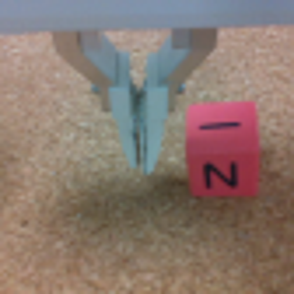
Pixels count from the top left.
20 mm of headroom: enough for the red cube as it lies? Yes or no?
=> no
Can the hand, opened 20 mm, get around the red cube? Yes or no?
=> no
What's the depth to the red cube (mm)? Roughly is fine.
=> 176
